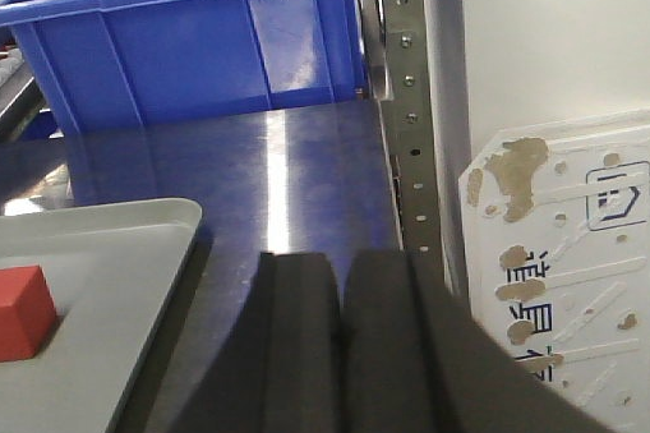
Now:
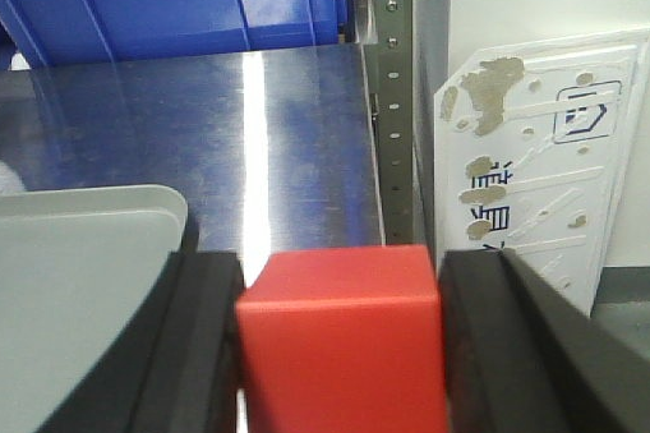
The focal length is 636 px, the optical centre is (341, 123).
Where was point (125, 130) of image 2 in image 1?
[149, 172]
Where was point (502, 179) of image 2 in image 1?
[539, 272]
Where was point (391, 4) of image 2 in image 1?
[408, 79]
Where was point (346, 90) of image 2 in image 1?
[364, 129]
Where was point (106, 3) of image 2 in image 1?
[139, 67]
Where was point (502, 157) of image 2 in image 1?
[536, 247]
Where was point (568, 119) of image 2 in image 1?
[601, 203]
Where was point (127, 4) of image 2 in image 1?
[157, 68]
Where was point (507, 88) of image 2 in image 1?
[533, 170]
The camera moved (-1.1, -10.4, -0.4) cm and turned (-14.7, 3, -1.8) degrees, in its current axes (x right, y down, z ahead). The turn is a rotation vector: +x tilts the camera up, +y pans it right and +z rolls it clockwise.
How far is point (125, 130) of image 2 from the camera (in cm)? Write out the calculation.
Match in image 1: (149, 172)
Lens distortion: small
Without the rotation = (149, 172) rotated by (14.7, -3, 1.8) degrees = (110, 0)
Parallax in y = 0 - 130 = -130 px
Pixels from centre = 0 - 123 = -123 px
Depth = (focal length * move down - pixels from centre * move ahead) / parallax = (636 * (-10.4) - (-123) * (-0.4)) / (-130) = (-6614.4 - 49.2) / (-130) = -6663.6 / (-130) = 51.3 cm
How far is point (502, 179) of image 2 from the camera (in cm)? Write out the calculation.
Match in image 1: (539, 272)
Lens distortion: small
Without the rotation = (539, 272) rotated by (14.7, -3, 1.8) degrees = (496, 111)
Parallax in y = 111 - 179 = -68 px
Pixels from centre = 111 - 123 = -12 px
Depth = (focal length * move down - pixels from centre * move ahead) / parallax = (636 * (-10.4) - (-12) * (-0.4)) / (-68) = (-6614.4 - 4.8) / (-68) = -6619.2 / (-68) = 97.3 cm
